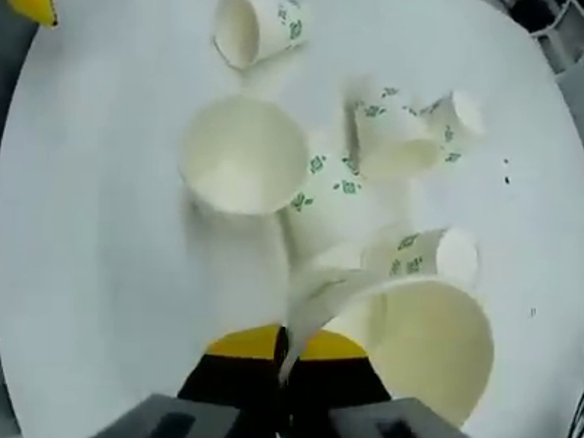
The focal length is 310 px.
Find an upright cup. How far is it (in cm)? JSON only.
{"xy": [242, 156], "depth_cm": 17.6}
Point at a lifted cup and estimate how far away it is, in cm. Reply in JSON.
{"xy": [429, 344], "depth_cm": 12.1}
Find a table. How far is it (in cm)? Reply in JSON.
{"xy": [92, 239], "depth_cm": 19.8}
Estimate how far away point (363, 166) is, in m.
0.268
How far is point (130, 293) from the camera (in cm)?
19.5
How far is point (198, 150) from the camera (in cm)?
16.7
